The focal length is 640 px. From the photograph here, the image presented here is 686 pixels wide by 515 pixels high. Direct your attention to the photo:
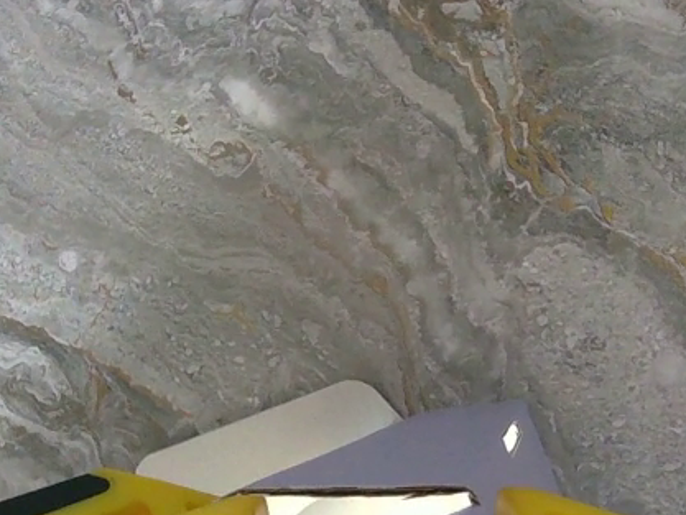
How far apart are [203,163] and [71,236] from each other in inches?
2.97

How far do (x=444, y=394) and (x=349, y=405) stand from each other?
1.55 inches

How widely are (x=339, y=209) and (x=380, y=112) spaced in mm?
43

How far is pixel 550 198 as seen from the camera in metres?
0.241

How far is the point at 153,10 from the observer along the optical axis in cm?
30.5

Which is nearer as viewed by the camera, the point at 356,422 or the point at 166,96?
the point at 356,422

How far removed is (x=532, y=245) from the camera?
0.241m

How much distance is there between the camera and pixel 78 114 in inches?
12.33

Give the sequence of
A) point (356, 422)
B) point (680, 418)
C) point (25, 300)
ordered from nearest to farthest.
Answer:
point (680, 418) < point (356, 422) < point (25, 300)

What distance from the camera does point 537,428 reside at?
0.768 ft

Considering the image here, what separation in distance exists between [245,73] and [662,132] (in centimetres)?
17.2

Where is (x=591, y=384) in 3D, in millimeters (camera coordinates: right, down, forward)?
(91, 47, 230)

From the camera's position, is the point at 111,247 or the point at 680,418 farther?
the point at 111,247

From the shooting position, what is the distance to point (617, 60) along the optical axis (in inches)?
9.34

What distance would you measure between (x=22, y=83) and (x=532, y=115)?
24.6 centimetres

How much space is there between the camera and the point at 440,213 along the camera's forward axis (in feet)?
0.832

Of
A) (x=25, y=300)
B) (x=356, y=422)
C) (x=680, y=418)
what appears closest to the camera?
(x=680, y=418)

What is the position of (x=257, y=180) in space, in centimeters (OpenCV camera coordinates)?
(-3.6, -3.3, 28.0)

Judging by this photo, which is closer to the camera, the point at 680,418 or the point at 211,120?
the point at 680,418

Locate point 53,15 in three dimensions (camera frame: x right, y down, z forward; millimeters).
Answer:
(-141, -118, 323)

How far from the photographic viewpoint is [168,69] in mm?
299

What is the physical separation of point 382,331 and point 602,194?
0.325 ft

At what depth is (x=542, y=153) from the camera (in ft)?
0.797
